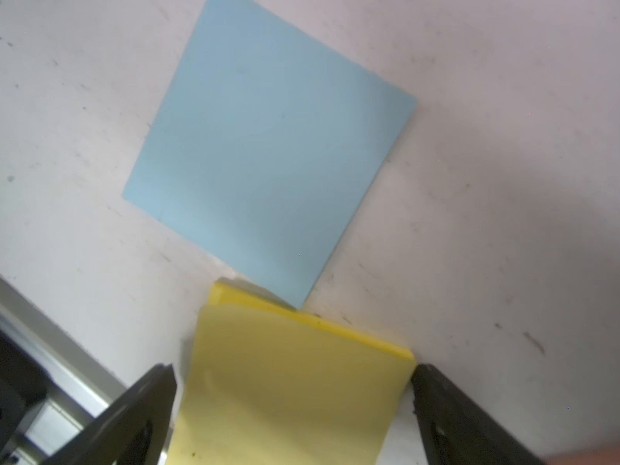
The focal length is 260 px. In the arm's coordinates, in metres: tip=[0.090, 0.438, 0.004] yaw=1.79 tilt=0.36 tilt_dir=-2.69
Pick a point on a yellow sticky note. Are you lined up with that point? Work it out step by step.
Yellow sticky note: pixel (291, 402)
Where the gripper would land: (287, 379)
Offset right in the image ≈ 0.002 m
Offset up in the image ≈ -0.004 m
Image right, in the arm's axes = (cos(yaw), sin(yaw)) = (cos(1.79), sin(1.79)) = (-0.217, 0.976)
Image up, in the arm's axes = (-sin(yaw), cos(yaw)) = (-0.976, -0.217)
Move = offset right × image right + offset up × image up = 0.002 × (-0.217, 0.976) + (-0.004) × (-0.976, -0.217) = (0.003, 0.003) m
New position = tip + move = (0.090, 0.438) + (0.003, 0.003) = (0.093, 0.441) m
Distance to move = √(0.003² + 0.003²) = 0.004 m
Lined up (within 0.02 m)? 0.004 < 0.02, so yes
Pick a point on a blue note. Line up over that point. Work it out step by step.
Blue note: pixel (266, 160)
Where the gripper would land: (287, 379)
Offset right in the image ≈ -0.007 m
Offset up in the image ≈ 0.072 m
Image right, in the arm's axes = (cos(yaw), sin(yaw)) = (cos(1.79), sin(1.79)) = (-0.217, 0.976)
Image up, in the arm's axes = (-sin(yaw), cos(yaw)) = (-0.976, -0.217)
Move = offset right × image right + offset up × image up = -0.007 × (-0.217, 0.976) + 0.072 × (-0.976, -0.217) = (-0.069, -0.022) m
New position = tip + move = (0.090, 0.438) + (-0.069, -0.022) = (0.021, 0.416) m
Distance to move = √((-0.069)² + (-0.022)²) = 0.072 m
Lined up already (within 0.02 m)? 0.072 ≥ 0.02, so no
